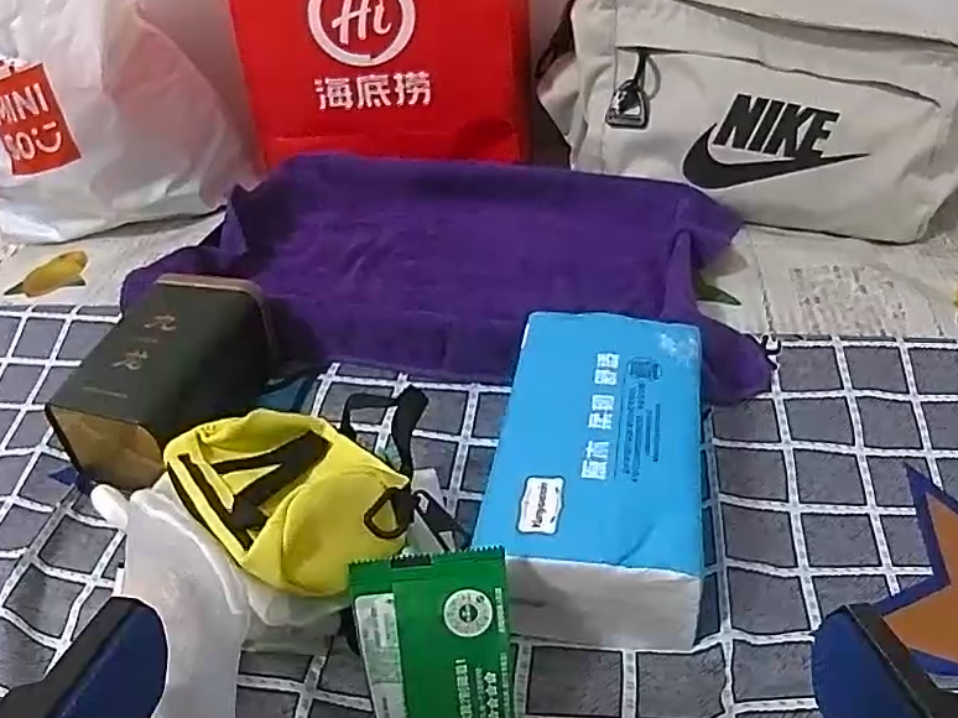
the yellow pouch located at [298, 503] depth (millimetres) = 251
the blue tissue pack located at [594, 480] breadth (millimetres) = 85
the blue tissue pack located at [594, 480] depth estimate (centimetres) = 29.7
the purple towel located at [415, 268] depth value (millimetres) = 525
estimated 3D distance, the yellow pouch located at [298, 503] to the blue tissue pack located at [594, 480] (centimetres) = 11.5
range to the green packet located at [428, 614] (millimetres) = 256
